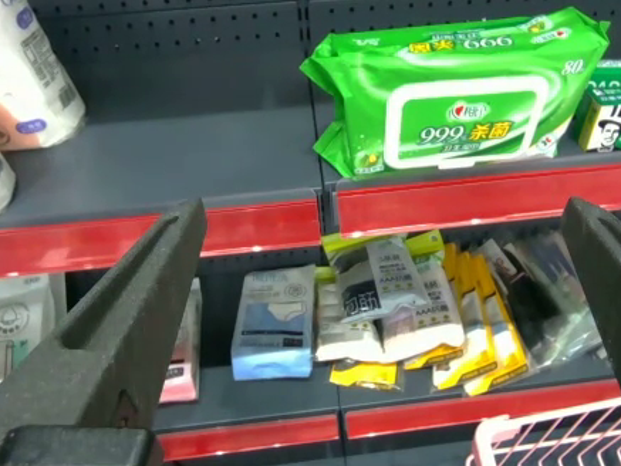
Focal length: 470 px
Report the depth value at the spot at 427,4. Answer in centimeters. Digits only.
56.5

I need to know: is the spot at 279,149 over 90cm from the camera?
nope

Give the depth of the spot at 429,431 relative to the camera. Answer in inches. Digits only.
31.4

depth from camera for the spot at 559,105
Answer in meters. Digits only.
0.337

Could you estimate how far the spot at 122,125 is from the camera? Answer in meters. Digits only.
0.479

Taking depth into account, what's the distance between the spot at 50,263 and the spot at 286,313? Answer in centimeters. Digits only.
42.8

